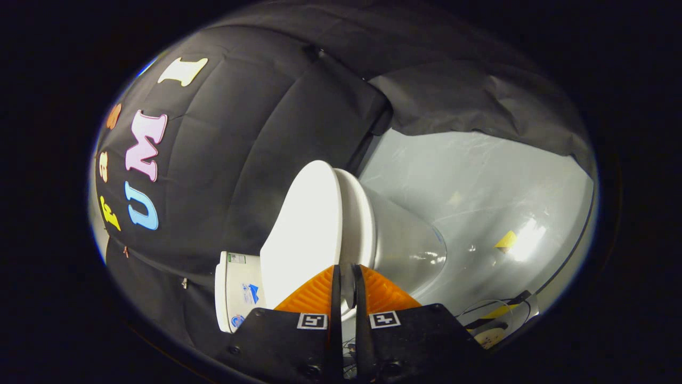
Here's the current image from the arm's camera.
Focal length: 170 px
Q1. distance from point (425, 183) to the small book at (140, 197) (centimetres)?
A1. Not visible.

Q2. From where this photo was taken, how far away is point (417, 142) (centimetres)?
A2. 64.4 centimeters.

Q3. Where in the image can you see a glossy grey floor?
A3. (479, 181)

